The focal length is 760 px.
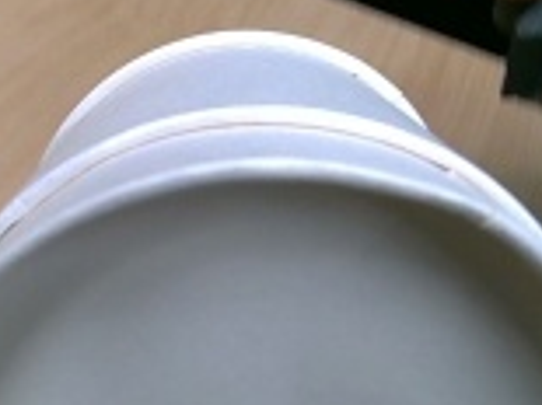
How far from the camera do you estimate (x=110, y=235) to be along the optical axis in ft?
0.210

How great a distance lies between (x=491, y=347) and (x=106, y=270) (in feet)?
0.111

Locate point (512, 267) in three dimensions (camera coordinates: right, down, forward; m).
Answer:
(0.020, 0.006, 0.066)

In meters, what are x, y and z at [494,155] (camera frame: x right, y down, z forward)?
(0.127, -0.026, 0.464)

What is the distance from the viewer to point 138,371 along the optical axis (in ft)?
0.211

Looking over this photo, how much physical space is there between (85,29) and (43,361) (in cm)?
41.6

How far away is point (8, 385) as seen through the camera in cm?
6.4

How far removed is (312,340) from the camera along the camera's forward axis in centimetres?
6.6

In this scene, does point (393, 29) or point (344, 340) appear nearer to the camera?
point (344, 340)

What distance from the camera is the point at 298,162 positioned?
0.061 metres

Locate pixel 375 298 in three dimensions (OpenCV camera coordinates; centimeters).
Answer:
(0.9, 0.8, 6.7)

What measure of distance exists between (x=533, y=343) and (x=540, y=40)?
129 mm

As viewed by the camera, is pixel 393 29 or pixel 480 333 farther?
pixel 393 29

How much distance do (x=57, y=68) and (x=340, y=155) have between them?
1.266ft

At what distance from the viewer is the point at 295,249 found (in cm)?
6.6

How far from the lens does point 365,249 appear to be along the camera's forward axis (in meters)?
0.066

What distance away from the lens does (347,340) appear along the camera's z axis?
0.066m

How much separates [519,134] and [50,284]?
17.97 inches

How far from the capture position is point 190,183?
2.40 inches
